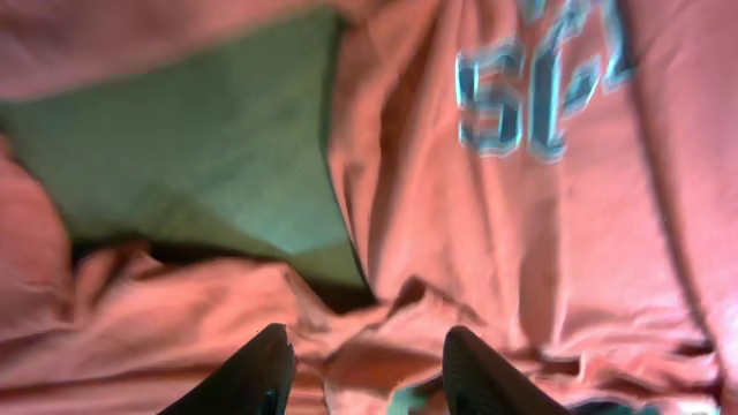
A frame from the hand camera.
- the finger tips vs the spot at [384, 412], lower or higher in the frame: higher
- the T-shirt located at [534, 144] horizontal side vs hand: right
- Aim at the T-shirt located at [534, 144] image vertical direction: up
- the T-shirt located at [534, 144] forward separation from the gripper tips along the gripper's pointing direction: 4.3 inches
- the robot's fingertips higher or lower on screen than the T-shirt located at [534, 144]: lower
